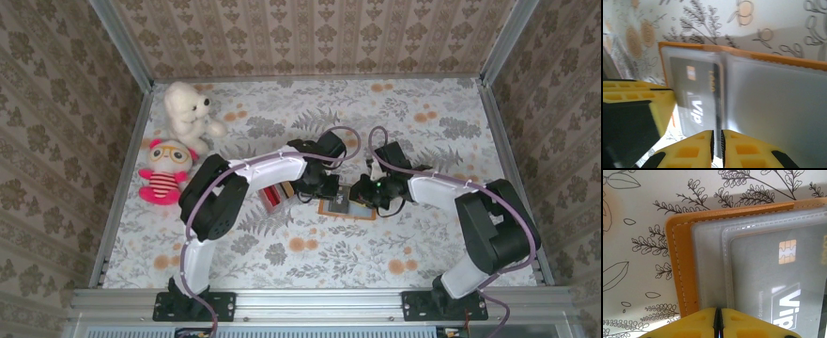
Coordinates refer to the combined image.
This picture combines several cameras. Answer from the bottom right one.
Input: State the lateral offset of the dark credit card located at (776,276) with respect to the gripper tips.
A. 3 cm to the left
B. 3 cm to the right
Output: B
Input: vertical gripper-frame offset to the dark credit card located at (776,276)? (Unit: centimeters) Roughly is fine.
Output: 2 cm up
